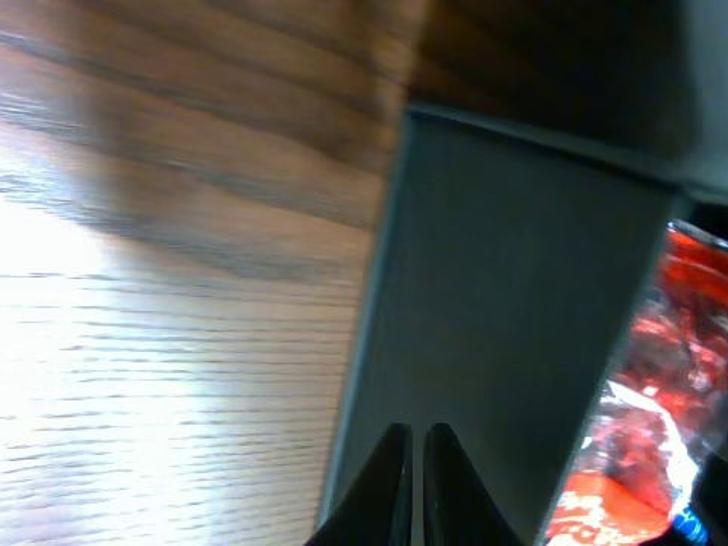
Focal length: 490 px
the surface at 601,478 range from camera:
14.4 cm.
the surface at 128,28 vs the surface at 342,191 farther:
The surface at 342,191.
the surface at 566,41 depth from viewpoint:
13.9 cm.
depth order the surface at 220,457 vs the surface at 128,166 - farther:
The surface at 220,457.
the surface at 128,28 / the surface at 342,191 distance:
5.7 cm.
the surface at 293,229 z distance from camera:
13.1 cm.
